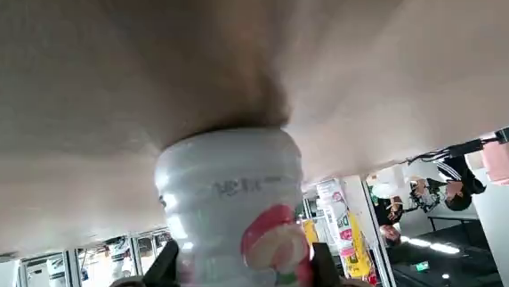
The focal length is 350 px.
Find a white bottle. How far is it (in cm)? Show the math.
Location: (227, 184)
Endpoints: (180, 248), (304, 236)
Apparent size = sqrt((304 - 180)^2 + (248 - 236)^2) = 125 px
Actual size ≈ 4.3 cm
Distance = focal length * actual size / apparent size = 350 * 4.3 / 125 = 12.0 cm
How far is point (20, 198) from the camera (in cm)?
16.8
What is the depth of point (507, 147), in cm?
106.2
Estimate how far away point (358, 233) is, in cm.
92.4
